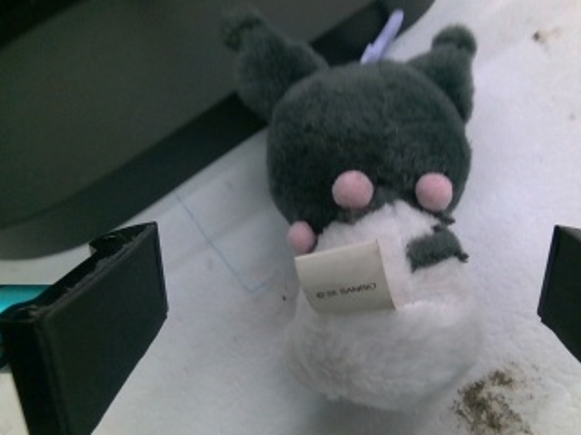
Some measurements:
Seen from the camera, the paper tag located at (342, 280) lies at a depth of 8.2 cm.
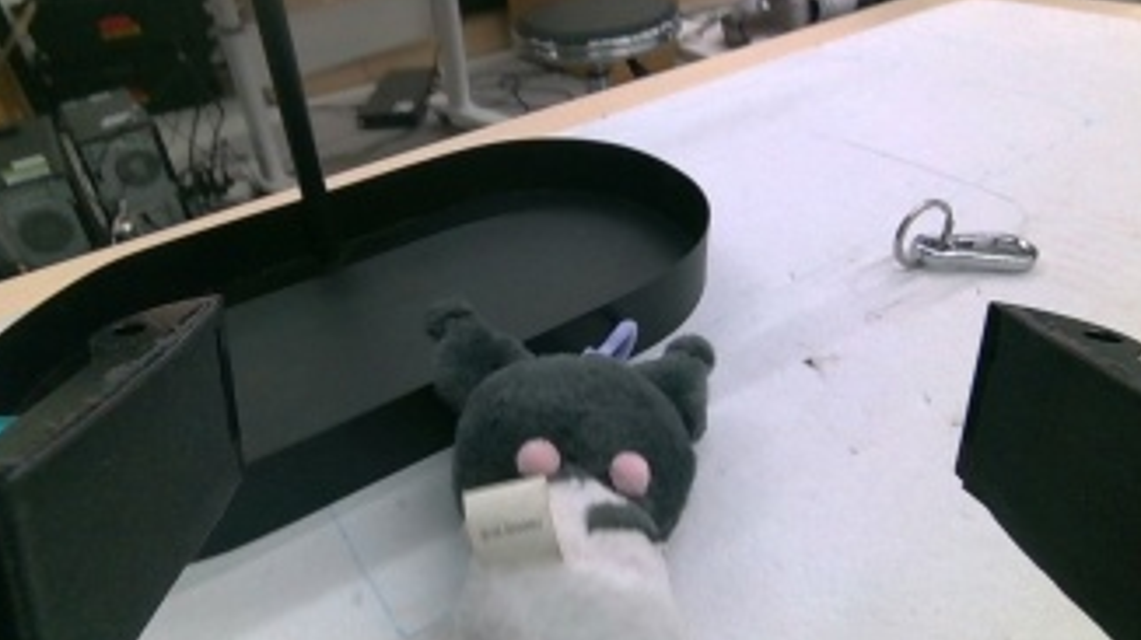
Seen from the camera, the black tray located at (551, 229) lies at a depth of 37.2 cm.
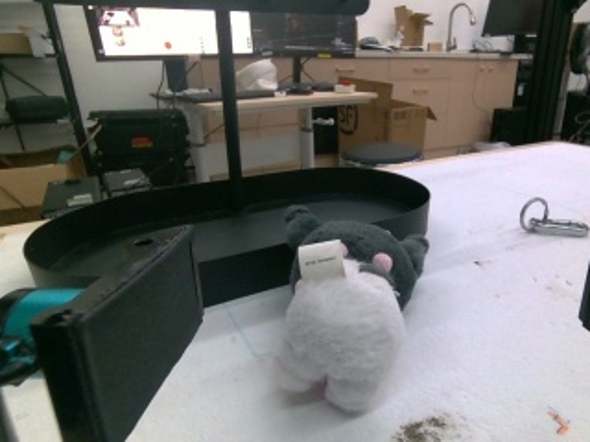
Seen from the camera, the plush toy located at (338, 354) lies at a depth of 14.7 cm.
